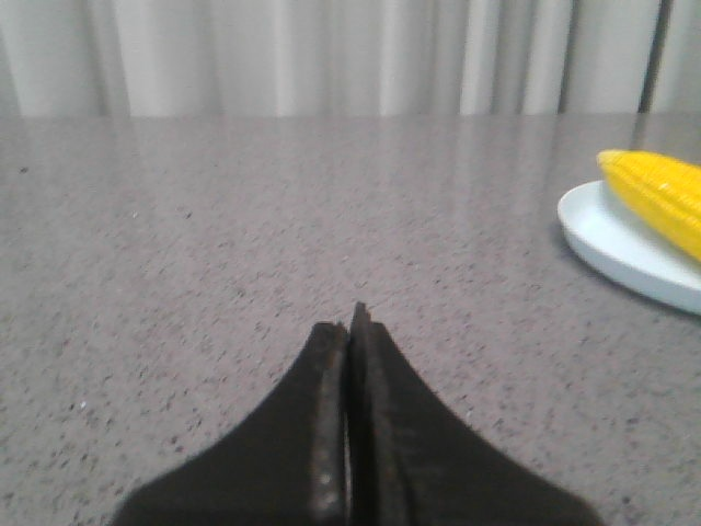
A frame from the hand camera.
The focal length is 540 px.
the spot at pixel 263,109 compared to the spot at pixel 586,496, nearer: the spot at pixel 586,496
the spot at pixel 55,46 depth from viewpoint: 64.3 cm
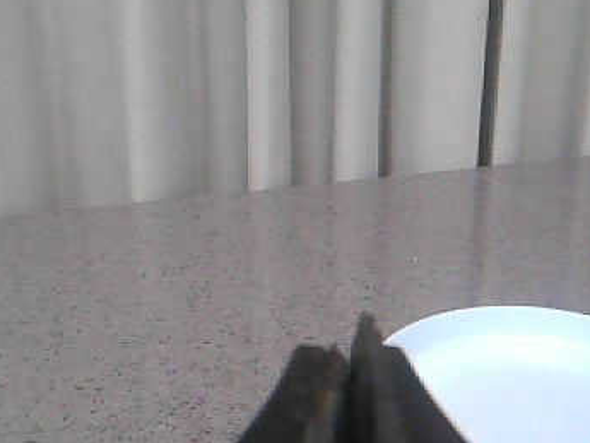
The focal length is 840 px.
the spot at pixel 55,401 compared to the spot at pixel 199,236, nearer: the spot at pixel 55,401
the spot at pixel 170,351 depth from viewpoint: 50.3 cm
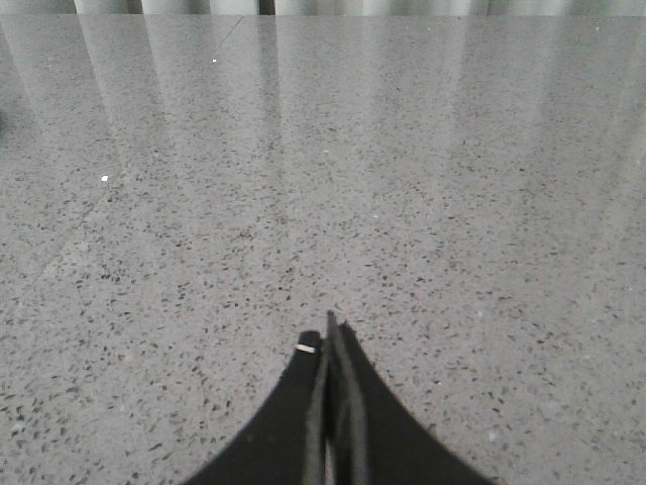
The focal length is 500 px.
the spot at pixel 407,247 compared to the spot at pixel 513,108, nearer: the spot at pixel 407,247
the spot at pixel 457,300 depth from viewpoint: 20.5 cm
